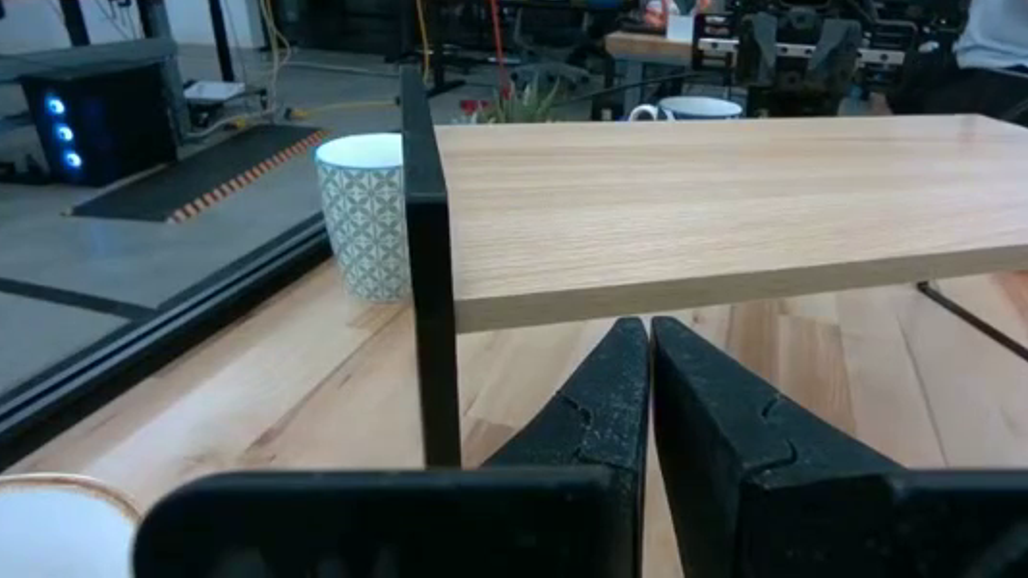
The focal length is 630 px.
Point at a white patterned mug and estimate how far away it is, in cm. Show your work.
Location: (363, 214)
Edge pixels: (358, 136), (367, 299)
Size in pixels = √((367 - 358)² + (299 - 136)²) = 163 px
True size ≈ 12.3 cm
Depth = focal length × true size / size in pixels = 630 × 12.3 / 163 = 47.5 cm
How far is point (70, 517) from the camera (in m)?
0.268
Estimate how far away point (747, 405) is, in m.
0.072
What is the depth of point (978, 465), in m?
0.336
